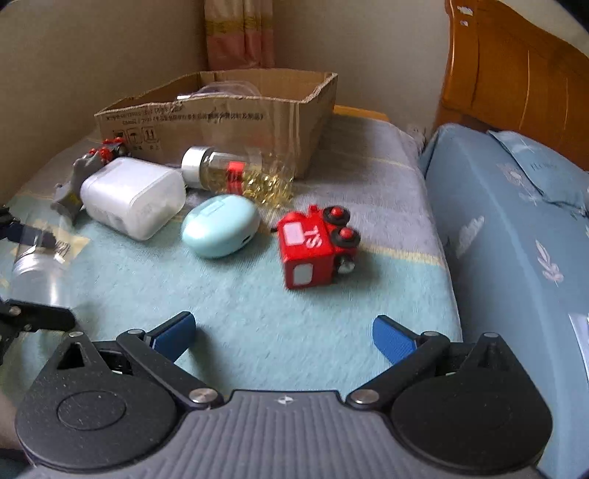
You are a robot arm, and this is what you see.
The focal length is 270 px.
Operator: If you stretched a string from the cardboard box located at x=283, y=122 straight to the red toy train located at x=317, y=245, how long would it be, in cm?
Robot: I'd say 11.8 centimetres.
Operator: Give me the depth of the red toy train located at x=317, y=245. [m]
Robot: Looks like 0.159 metres.
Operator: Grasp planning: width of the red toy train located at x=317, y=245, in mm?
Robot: Something like 50 millimetres.
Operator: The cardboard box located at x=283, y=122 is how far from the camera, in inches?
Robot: It's 8.3 inches away.
